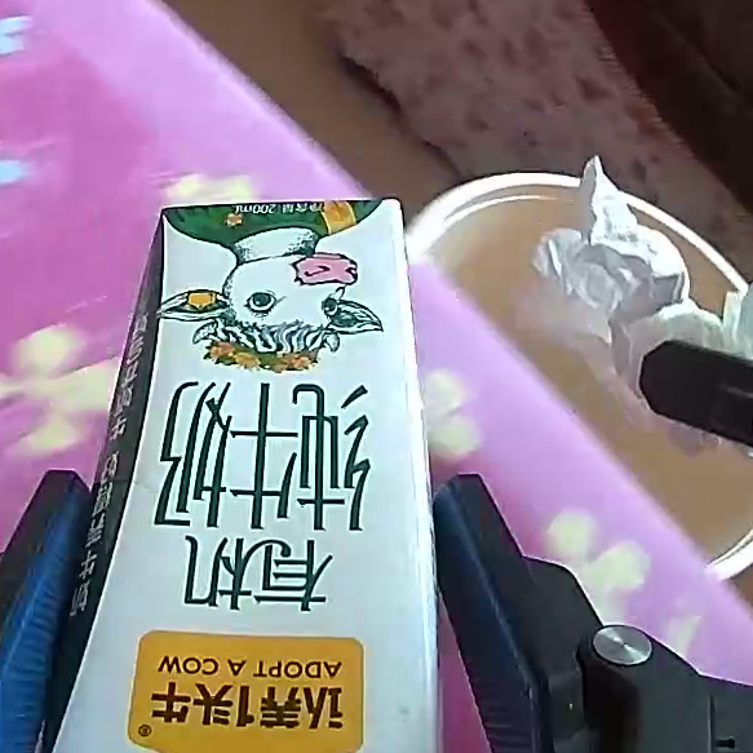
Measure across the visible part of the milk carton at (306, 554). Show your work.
True size: about 4.5 cm
Edges: (79, 564), (431, 549)
Size in the image = sqrt((431 - 79)^2 + (564 - 549)^2) = 352 px
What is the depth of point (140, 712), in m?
0.08
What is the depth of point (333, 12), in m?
1.06
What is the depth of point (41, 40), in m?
0.34
